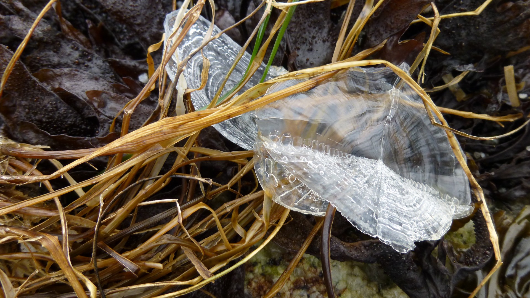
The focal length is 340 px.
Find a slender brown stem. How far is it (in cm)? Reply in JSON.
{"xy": [326, 250], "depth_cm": 7.5}
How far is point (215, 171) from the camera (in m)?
0.090
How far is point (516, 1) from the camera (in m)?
0.097
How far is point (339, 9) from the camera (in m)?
0.099
